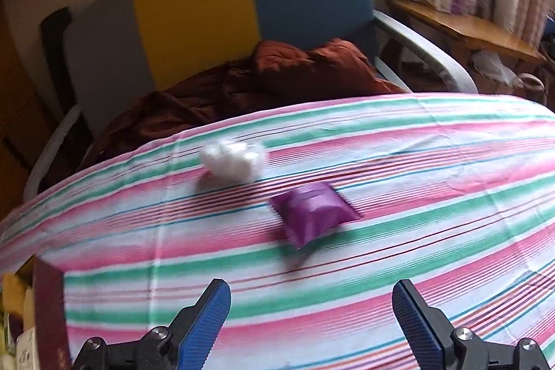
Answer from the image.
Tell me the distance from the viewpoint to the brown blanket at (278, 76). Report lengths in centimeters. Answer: 41
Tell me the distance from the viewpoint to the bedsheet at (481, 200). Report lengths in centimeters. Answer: 23
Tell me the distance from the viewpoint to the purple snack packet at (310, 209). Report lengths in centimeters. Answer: 20
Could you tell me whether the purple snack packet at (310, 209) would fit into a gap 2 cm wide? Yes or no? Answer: no
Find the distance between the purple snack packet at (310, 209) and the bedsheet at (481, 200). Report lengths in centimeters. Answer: 19
